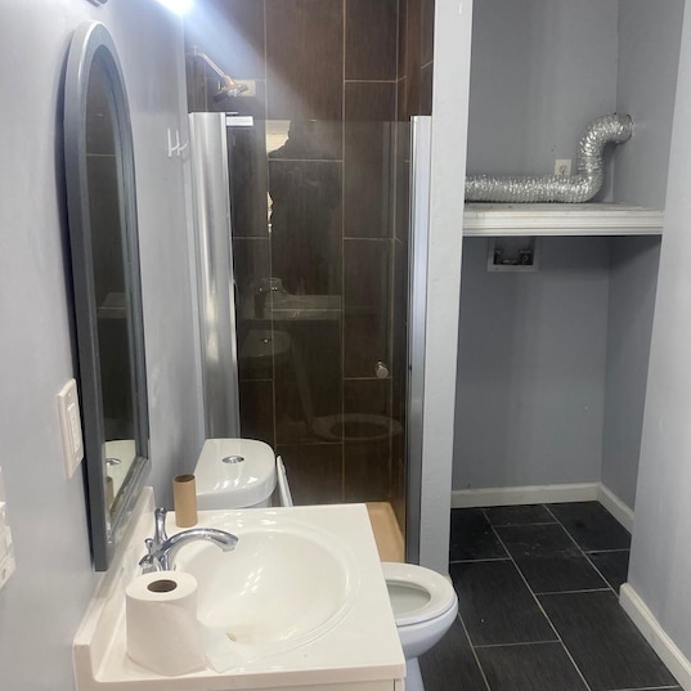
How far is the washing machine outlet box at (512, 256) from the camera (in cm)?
353.5
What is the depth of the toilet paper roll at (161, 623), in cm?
127.3
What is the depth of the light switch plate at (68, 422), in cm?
116.6
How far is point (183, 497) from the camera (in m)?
1.79
